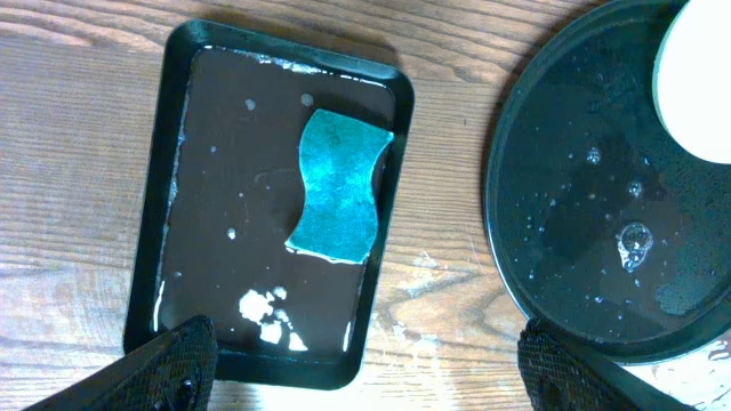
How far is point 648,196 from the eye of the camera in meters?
0.372

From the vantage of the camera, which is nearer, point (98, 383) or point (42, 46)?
point (98, 383)

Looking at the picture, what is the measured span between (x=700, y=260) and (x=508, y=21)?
0.326 meters

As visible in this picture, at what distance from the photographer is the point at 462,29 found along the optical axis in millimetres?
331

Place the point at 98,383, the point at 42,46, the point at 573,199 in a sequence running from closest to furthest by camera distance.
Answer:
the point at 98,383, the point at 42,46, the point at 573,199

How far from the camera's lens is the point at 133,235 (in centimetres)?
30.7

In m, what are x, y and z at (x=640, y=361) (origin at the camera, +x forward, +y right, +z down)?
(0.379, 0.281, 0.160)

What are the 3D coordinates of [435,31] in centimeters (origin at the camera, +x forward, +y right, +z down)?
(32.8, 6.0, -15.5)

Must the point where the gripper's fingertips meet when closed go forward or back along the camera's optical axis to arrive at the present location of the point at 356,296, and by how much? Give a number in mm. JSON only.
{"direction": "forward", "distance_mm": 243}

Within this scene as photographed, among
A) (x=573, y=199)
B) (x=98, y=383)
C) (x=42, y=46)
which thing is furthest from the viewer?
(x=573, y=199)

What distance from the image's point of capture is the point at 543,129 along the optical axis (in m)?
0.345

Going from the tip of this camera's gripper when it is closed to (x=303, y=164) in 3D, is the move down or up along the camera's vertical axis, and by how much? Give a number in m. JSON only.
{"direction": "up", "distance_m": 0.067}

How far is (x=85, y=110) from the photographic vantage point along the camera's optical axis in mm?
292

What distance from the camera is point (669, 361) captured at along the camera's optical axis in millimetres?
382

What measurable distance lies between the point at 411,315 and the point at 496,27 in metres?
0.278

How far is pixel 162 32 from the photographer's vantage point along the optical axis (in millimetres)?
294

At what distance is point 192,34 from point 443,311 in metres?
0.321

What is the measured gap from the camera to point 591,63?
34.4 centimetres

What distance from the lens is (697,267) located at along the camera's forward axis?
0.393m

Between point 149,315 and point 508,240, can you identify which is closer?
point 149,315

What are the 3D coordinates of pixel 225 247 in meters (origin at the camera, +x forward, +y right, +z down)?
(0.316, -0.122, 0.035)

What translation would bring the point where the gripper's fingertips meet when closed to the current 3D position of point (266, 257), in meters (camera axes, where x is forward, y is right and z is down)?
(0.227, -0.087, 0.011)

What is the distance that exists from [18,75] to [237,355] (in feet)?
0.922

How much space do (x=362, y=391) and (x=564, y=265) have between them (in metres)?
0.233

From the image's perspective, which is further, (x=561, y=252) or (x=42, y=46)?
(x=561, y=252)

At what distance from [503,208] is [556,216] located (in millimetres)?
57

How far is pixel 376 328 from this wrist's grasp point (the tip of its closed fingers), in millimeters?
269
